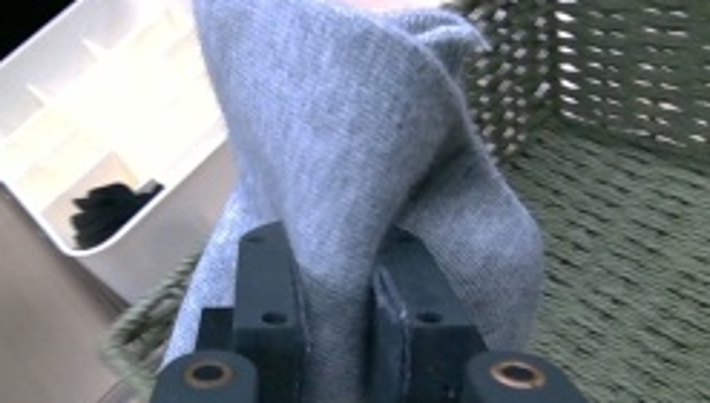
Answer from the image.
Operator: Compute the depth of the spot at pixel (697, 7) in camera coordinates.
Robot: The estimated depth of the spot at pixel (697, 7) from the camera is 27.3 centimeters.
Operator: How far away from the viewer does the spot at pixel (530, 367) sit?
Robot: The range from the camera to the spot at pixel (530, 367) is 7.4 centimeters.
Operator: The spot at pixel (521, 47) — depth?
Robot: The spot at pixel (521, 47) has a depth from the camera of 31.5 centimeters.
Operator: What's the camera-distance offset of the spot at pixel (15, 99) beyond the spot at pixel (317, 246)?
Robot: The difference in camera distance, the spot at pixel (15, 99) minus the spot at pixel (317, 246), is 40.4 centimeters.
